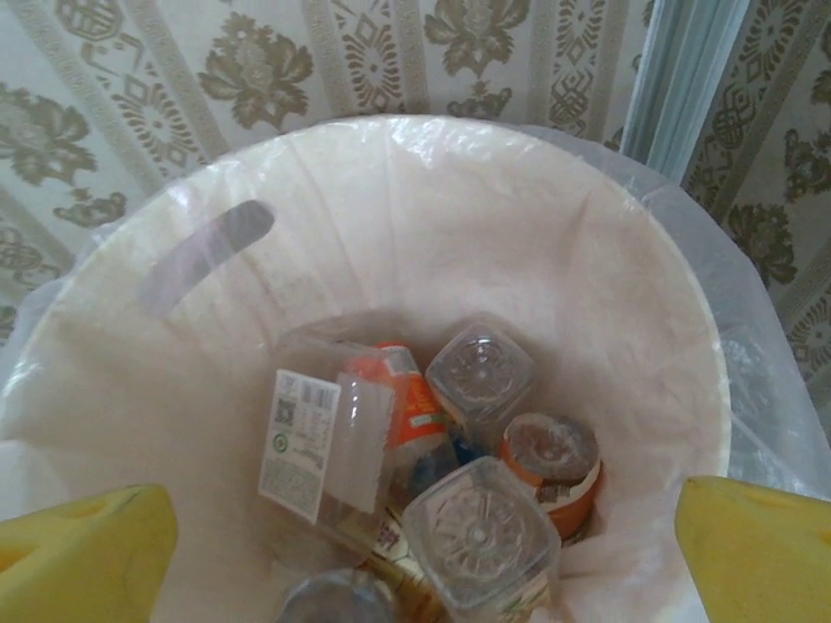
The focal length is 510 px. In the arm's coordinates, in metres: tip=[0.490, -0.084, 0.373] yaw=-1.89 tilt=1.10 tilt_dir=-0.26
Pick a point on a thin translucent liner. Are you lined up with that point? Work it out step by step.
Thin translucent liner: pixel (766, 377)
Spot straight below the gripper: (467, 608)
Error right in the image ≈ 0.101 m
Error up in the image ≈ 0.049 m
Image right, in the arm's axes = (cos(yaw), sin(yaw)) = (cos(-1.89), sin(-1.89)) = (-0.314, -0.949)
Image up, in the arm's axes = (-sin(yaw), cos(yaw)) = (0.949, -0.314)
Move = error right × image right + error up × image up = 0.101 × (-0.314, -0.949) + 0.049 × (0.949, -0.314) = (0.015, -0.111) m
Goal = tip + move = (0.490, -0.084) + (0.015, -0.111) = (0.505, -0.195) m
Distance to move = √(0.015² + (-0.111)²) = 0.112 m
Lined up (within 0.02 m)? 0.112 ≥ 0.02, so no
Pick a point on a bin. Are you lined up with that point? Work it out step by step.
Bin: pixel (391, 195)
Spot straight below the gripper: (467, 608)
Error right in the image ≈ -0.027 m
Error up in the image ≈ 0.204 m
Image right, in the arm's axes = (cos(yaw), sin(yaw)) = (cos(-1.89), sin(-1.89)) = (-0.314, -0.949)
Image up, in the arm's axes = (-sin(yaw), cos(yaw)) = (0.949, -0.314)
Move = error right × image right + error up × image up = -0.027 × (-0.314, -0.949) + 0.204 × (0.949, -0.314) = (0.202, -0.038) m
Goal = tip + move = (0.490, -0.084) + (0.202, -0.038) = (0.692, -0.122) m
Distance to move = √(0.202² + (-0.038)²) = 0.206 m
Lined up (within 0.02 m)? 0.206 ≥ 0.02, so no
